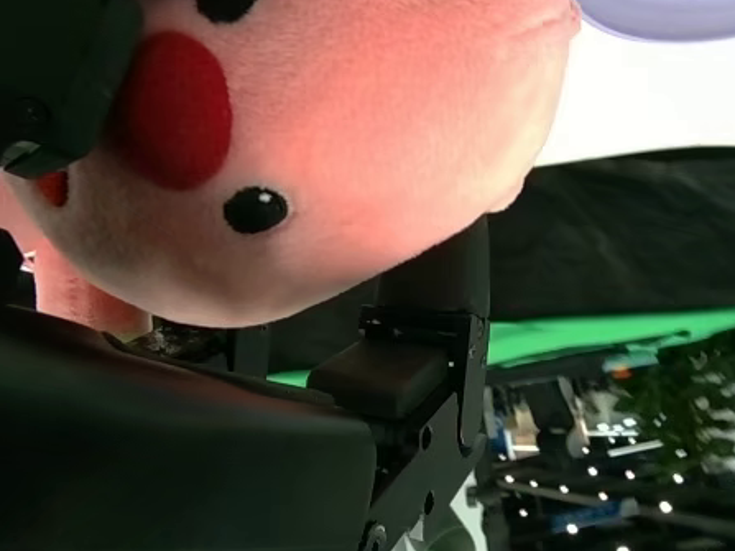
Q1. Which one's nearer, the doll near (354, 104) or the spot at pixel (676, 171)?
(A) the spot at pixel (676, 171)
(B) the doll near (354, 104)
A1. (B)

Q2. Estimate the camera's range to the spot at pixel (640, 27).
(A) 9.9 inches
(B) 17.2 inches
(C) 30.0 inches
A2. (A)

Q3. How far is the spot at pixel (112, 464) from me, looking through this camera?
(A) 0.5 inches
(B) 1.1 inches
(C) 2.3 inches
A3. (C)

Q4. Please verify whether the lens is less than 2.2 inches from the spot at pixel (188, 171).
(A) Yes
(B) No
A4. (B)

Q5. Which has the larger distance to the camera, the spot at pixel (732, 397) or the spot at pixel (306, 5)?
(A) the spot at pixel (732, 397)
(B) the spot at pixel (306, 5)
A5. (A)

Q6. Give me the depth of the spot at pixel (674, 221).
(A) 16.3 inches
(B) 109.9 inches
(C) 30.8 inches
(D) 58.2 inches
A6. (C)

